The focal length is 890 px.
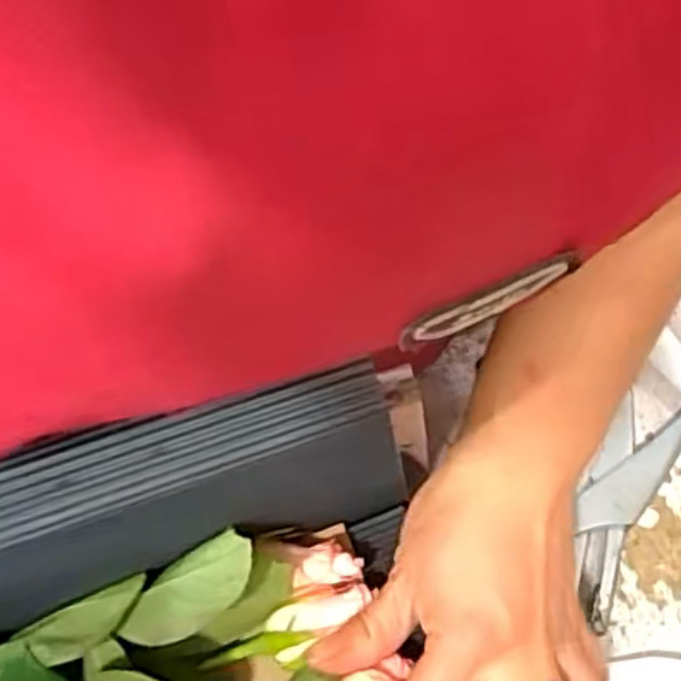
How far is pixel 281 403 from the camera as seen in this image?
0.828 feet

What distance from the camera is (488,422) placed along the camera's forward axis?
1.032 ft

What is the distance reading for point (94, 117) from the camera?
12.8 cm

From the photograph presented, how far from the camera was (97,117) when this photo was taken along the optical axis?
5.03 inches

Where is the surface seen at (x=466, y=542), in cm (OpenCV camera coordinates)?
(4.5, 7.2, 30.7)

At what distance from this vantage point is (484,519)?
31.0 centimetres

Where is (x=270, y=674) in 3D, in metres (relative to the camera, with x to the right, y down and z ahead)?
(-0.028, 0.136, 0.355)

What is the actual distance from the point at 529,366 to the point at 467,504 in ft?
0.179

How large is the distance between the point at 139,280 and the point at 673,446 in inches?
12.86

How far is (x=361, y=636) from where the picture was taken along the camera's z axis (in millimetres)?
328

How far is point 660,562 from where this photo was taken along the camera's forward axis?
0.409 m

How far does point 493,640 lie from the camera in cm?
29.3

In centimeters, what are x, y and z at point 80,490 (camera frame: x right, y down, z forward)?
(-6.9, 4.2, 25.3)

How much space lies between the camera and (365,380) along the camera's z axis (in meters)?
0.251

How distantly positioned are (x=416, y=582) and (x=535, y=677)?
0.185 ft
